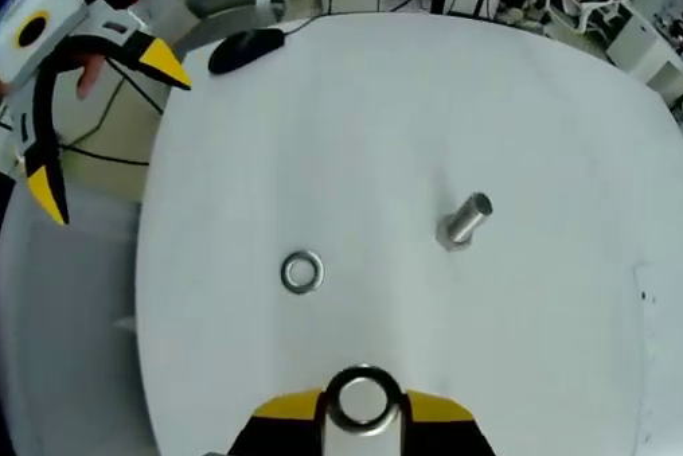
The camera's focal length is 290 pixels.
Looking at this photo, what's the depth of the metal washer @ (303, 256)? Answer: around 0.228 metres
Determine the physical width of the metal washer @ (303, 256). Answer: around 0.034 metres
